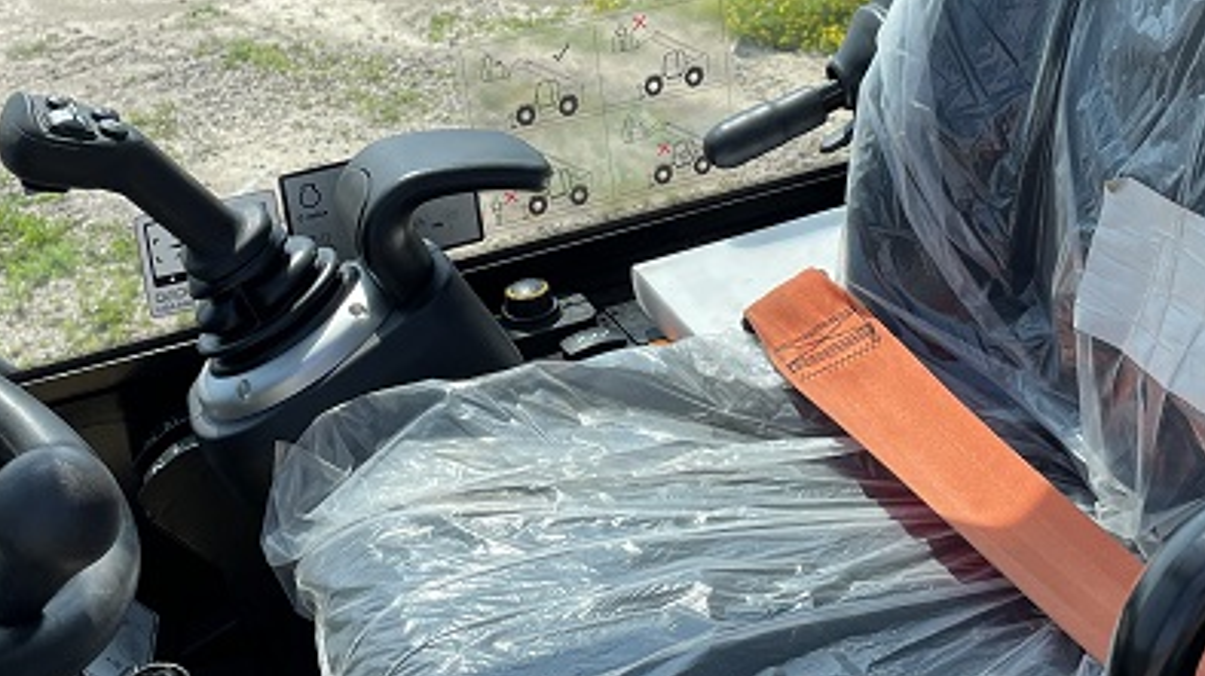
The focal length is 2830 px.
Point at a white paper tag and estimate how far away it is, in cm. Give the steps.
Position in the image: (1160, 289)
Edge pixels: (1127, 178), (1203, 414)
Span in pixels = √((1203 - 1127)² + (414 - 178)²) = 248 px
True span ≈ 15.5 cm
Depth = focal length · true span / span in pixels = 2830 · 15.5 / 248 = 176.9 cm
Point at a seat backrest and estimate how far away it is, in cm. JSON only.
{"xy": [1133, 16], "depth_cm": 187.3}
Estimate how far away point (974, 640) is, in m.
1.765
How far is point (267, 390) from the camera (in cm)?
211.5
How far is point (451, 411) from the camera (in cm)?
201.8
